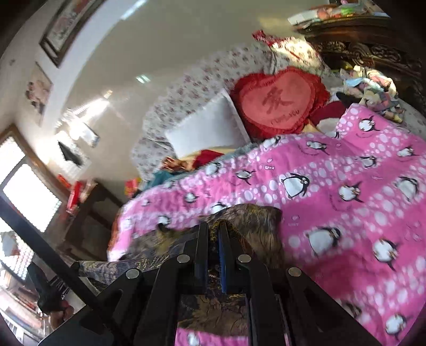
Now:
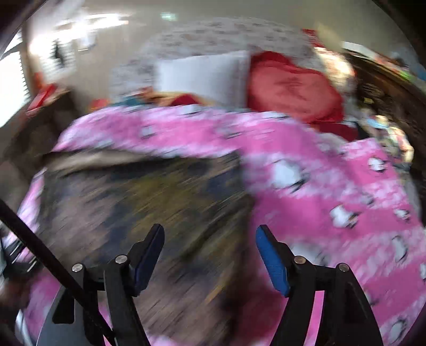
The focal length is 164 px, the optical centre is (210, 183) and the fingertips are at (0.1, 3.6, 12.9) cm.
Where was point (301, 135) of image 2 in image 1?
[295, 146]
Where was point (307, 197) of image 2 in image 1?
[315, 193]
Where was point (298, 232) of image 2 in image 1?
[315, 222]
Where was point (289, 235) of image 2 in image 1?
[309, 227]
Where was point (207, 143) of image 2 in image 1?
[236, 189]
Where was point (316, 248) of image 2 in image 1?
[329, 227]
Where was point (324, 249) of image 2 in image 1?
[337, 225]
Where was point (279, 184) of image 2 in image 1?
[292, 195]
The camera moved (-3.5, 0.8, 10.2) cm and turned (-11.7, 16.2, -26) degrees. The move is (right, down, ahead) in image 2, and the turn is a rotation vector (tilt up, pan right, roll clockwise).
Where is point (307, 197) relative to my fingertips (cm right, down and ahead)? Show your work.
Match in image 1: (315, 193)
Lens distortion: large, but it mostly cancels out here
Without the rotation = (315, 193) rotated by (11.7, -16.2, 26) degrees = (253, 191)
Disparity in x = 253 − 307 = -54 px
Pixels from centre = 253 − 210 = 43 px
Depth = (focal length × move right − pixels from centre × move ahead) / disparity = (164 × (-3.5) − 43 × 10.2) / (-54) = (-574 − 438.6) / (-54) = -1012.6 / (-54) = 18.8 cm
Right of the camera ≈ 12.9 cm
Down from the camera ≈ 1.9 cm
Offset = (right, down, depth) − fingertips = (12.9, 1.9, 18.8) − (0.1, 3.6, 12.9) = (12.8, -1.7, 5.9) cm
Is that point where the fingertips would close? no
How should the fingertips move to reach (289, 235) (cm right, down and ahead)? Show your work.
Match in image 1: (309, 227)
Lens distortion: too large to triangulate
Estimated depth ≈ 16.3 cm
Right of the camera ≈ 8.9 cm
Down from the camera ≈ 5.8 cm
Offset = (right, down, depth) − fingertips = (8.9, 5.8, 16.3) − (0.1, 3.6, 12.9) = (8.8, 2.2, 3.4) cm
Is that point where the fingertips would close? no
